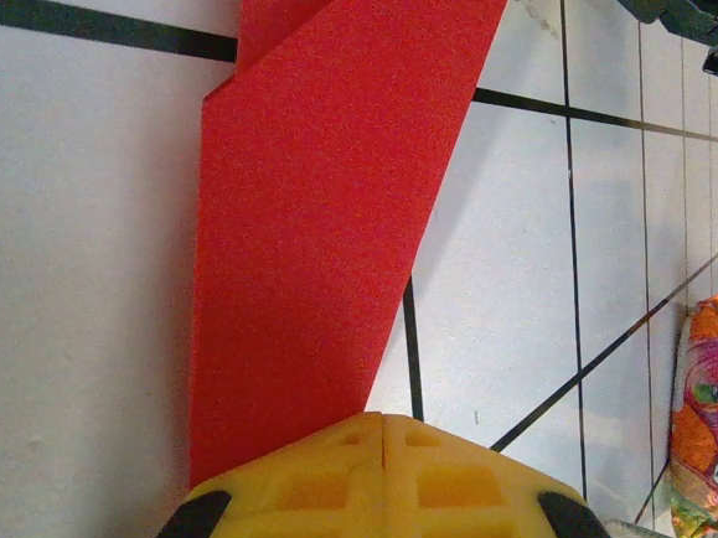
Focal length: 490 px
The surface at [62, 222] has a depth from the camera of 62 mm.
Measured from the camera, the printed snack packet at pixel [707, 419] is 282 mm away.
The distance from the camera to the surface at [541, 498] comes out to 63 mm.
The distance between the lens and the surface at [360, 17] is 82 mm.
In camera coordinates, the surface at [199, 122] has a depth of 74 mm.
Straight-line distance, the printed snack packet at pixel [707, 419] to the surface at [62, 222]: 341 mm.
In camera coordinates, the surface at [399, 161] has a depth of 90 mm.
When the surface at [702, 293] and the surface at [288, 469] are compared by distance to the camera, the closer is the surface at [288, 469].
